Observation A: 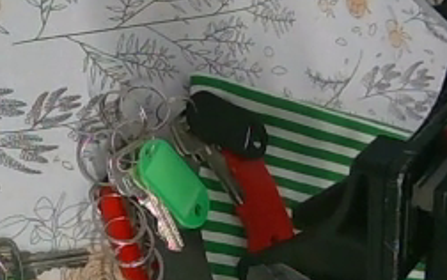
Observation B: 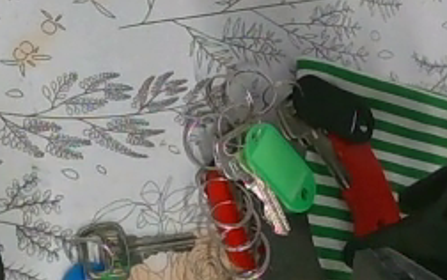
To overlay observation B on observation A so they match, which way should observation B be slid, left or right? left
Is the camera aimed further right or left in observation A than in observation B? right
